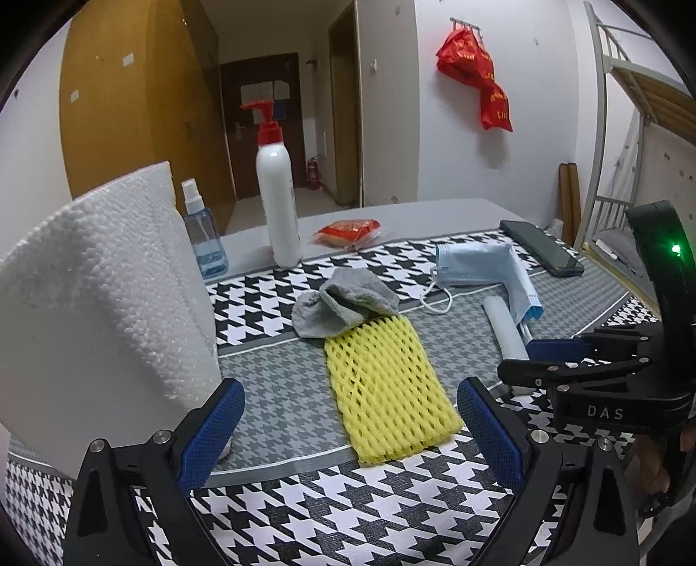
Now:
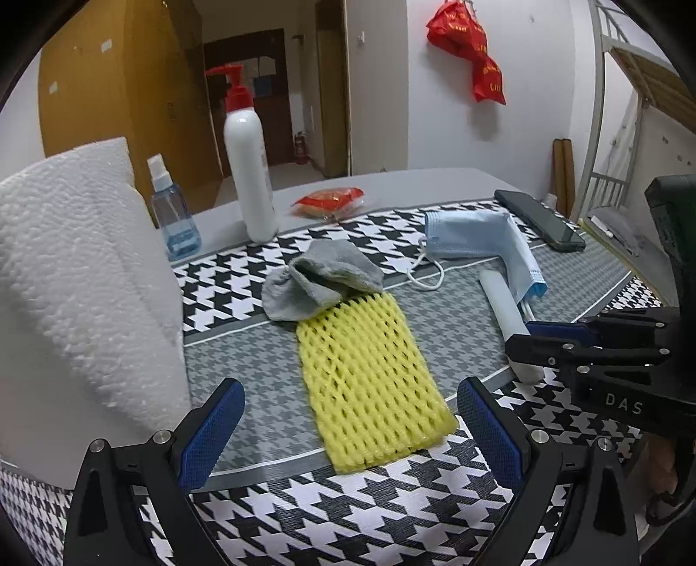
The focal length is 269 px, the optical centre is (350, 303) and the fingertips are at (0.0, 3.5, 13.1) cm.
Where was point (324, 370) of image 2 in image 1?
[350, 379]
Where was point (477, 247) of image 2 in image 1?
[482, 275]
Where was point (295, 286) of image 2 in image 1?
[323, 308]
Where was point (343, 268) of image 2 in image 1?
[366, 293]
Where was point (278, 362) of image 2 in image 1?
[308, 373]
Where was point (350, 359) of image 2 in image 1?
[372, 370]
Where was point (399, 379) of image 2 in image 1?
[413, 387]
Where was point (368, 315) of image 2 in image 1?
[386, 334]
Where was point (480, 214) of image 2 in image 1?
[484, 246]
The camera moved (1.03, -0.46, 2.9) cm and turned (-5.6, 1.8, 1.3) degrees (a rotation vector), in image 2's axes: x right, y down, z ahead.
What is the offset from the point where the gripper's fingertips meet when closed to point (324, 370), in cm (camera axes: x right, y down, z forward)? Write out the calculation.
In image 1: (350, 379)
Lens distortion: small
Without the rotation = (350, 379) rotated by (5.6, -1.8, -1.3) degrees = (343, 351)
Shift in x = 343 - 324 = 19 px
Pixels from centre = 343 - 350 = -7 px
Depth = (focal length * move right - pixels from centre * move ahead) / shift = (269 * 1.03 - (-7) * 2.9) / 19 = (277.07 - (-20.3)) / 19 = 297.37 / 19 = 15.7 cm
Right of the camera = (x - centre x) * depth / focal length = (324 - 350) * 15.7 / 269 = -1.5 cm
Down from the camera = (y - centre y) * depth / focal length = (370 - 303) * 15.7 / 269 = 3.9 cm
From the fingertips = (right, down, depth) - fingertips = (-1.5, 3.9, 15.7) - (0.0, 3.5, 13.1) = (-1.5, 0.4, 2.6) cm
Between the fingers? no
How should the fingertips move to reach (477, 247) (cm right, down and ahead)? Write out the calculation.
In image 1: (482, 275)
Lens distortion: small
Without the rotation = (482, 275) rotated by (5.6, -1.8, -1.3) degrees = (473, 246)
Shift in x = 473 - 477 = -4 px, too small to triangulate
Depth by eye ≈ 23.2 cm
Right of the camera ≈ 12.2 cm
Down from the camera ≈ -5.3 cm
From the fingertips = (right, down, depth) - fingertips = (12.2, -5.3, 23.2) - (0.0, 3.5, 13.1) = (12.2, -8.8, 10.1) cm
Between the fingers? no
